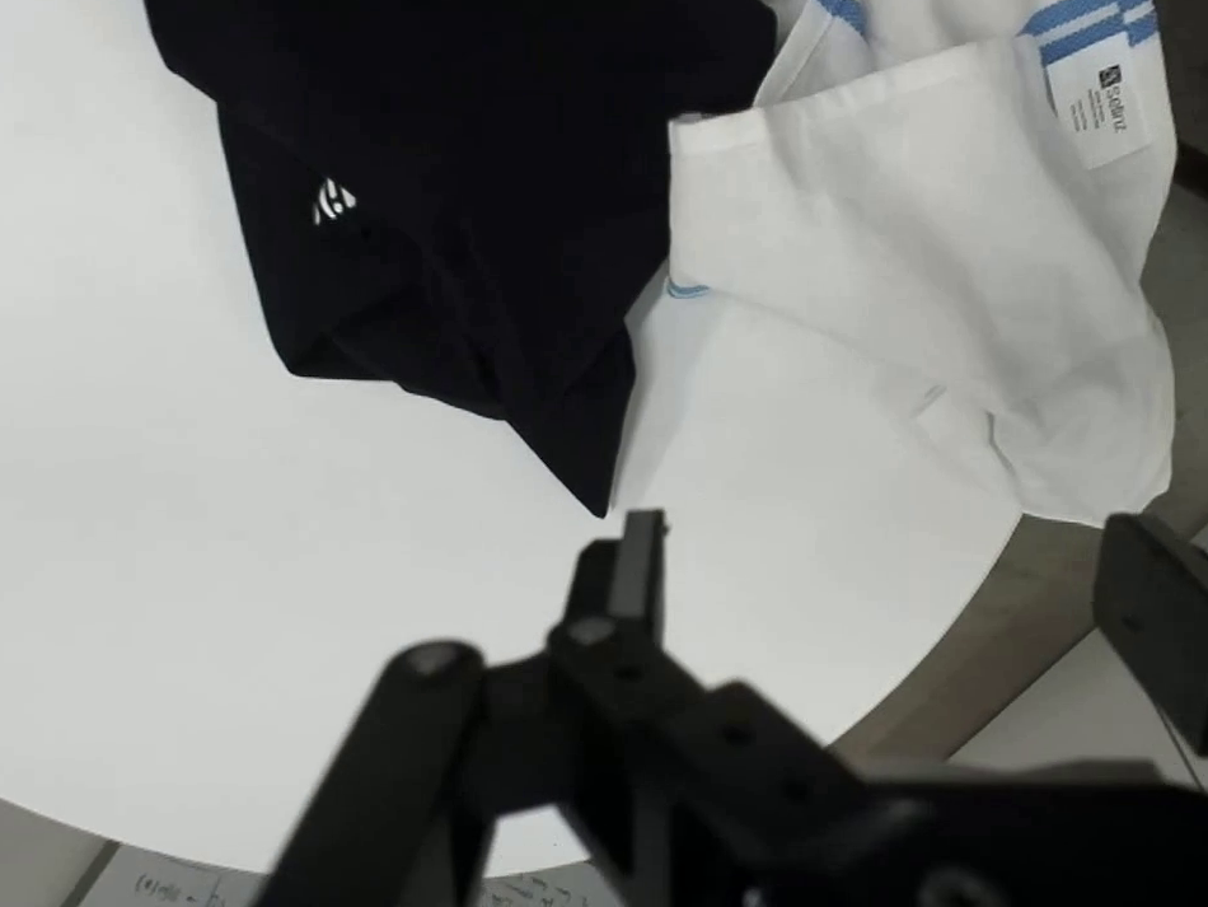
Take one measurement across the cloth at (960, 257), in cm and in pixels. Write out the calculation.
Physical size ≈ 22.3 cm
Opposite edges: (670, 256), (1143, 258)
Apparent size = sqrt((1143 - 670)^2 + (258 - 256)^2) = 473 px
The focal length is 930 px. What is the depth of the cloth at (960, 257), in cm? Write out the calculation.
Depth = focal length * physical size / apparent size = 930 * 22.3 / 473 = 43.8 cm
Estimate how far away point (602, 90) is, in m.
0.368
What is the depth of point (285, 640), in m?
0.585
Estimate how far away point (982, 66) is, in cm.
39.7
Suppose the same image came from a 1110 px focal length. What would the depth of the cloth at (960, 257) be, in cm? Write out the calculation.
Depth = focal length * physical size / apparent size = 1110 * 22.3 / 473 = 52.3 cm
